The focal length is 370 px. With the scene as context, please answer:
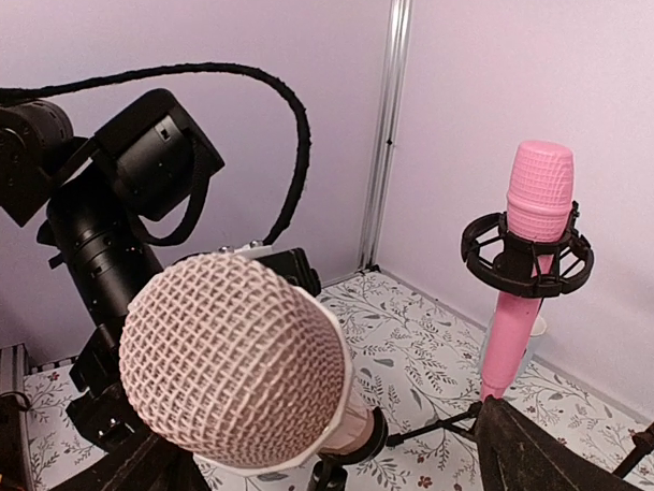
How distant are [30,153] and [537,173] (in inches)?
11.44

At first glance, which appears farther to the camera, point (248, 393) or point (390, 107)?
point (390, 107)

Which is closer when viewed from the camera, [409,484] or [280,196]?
[409,484]

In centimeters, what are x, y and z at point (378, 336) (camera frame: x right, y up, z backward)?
(8.4, -14.9, -58.3)

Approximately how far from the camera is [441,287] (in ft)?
2.38

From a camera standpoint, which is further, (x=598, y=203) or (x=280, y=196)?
(x=280, y=196)

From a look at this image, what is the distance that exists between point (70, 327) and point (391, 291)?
23.44 inches

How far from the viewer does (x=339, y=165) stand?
0.72m

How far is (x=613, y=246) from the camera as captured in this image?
0.44m

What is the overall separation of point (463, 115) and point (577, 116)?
214 mm

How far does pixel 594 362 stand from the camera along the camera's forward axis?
0.48 m

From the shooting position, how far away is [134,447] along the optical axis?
0.07 meters

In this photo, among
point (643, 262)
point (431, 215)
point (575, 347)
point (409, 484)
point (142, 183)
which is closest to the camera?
point (142, 183)

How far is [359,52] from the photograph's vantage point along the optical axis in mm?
634

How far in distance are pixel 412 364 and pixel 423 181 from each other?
1.199ft

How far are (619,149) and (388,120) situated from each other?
45.6 centimetres

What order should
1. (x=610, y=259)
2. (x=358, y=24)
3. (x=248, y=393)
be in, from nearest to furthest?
1. (x=248, y=393)
2. (x=610, y=259)
3. (x=358, y=24)

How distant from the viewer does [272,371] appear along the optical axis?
0.06 m

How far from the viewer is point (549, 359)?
1.817 feet

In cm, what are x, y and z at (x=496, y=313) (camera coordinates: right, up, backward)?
(12.8, -5.2, -25.4)

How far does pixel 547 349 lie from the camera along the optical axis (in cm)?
55.6

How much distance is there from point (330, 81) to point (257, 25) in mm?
179

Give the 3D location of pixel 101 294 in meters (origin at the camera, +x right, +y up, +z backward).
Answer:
(-0.128, -0.028, -0.179)
